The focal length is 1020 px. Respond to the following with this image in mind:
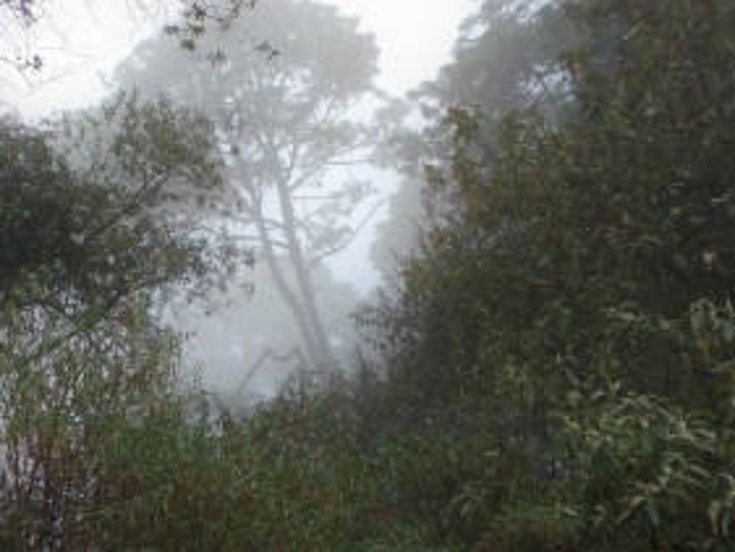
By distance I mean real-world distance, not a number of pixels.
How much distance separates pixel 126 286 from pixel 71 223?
137 centimetres

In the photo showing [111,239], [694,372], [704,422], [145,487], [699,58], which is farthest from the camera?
[111,239]

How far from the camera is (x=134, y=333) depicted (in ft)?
15.3

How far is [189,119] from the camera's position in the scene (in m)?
10.3

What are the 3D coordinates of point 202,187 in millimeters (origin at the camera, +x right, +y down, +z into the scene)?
(-1654, -892, 10071)

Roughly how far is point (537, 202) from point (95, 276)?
4451mm

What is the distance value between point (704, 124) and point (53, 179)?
5.59m

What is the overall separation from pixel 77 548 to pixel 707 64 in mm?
5744

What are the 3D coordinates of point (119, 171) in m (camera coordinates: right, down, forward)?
(-2.49, -1.05, 9.98)

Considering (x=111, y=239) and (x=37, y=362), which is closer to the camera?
(x=37, y=362)

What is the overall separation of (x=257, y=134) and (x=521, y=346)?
68.6 feet

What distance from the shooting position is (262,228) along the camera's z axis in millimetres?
27866

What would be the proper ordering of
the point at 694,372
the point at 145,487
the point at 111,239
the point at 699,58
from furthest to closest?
1. the point at 111,239
2. the point at 699,58
3. the point at 694,372
4. the point at 145,487

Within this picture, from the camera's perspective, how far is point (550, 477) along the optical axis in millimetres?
6740

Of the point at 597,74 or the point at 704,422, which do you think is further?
the point at 597,74

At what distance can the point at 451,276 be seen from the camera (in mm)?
7488

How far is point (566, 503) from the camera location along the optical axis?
17.5 ft

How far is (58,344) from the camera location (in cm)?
425

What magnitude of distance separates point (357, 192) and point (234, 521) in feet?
84.5

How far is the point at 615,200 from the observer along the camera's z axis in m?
6.89

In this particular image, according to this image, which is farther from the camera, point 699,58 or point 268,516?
point 699,58

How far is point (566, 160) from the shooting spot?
717 cm

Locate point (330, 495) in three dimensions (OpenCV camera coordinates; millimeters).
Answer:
(-173, 1006, 4677)
